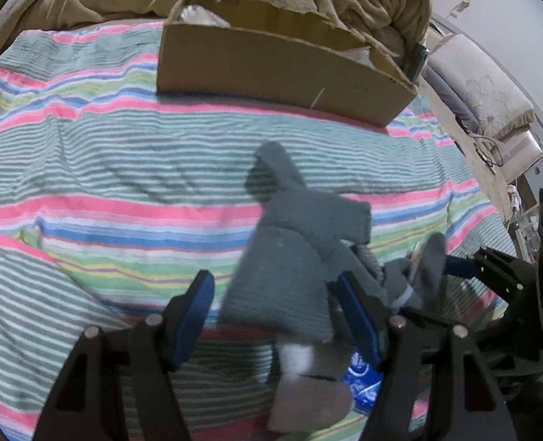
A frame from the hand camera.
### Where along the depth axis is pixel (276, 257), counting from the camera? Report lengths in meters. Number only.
0.102

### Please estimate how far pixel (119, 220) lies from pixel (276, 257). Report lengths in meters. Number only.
0.094

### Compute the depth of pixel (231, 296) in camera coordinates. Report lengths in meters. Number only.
0.088

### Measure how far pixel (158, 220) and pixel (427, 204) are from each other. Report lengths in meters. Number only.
0.272

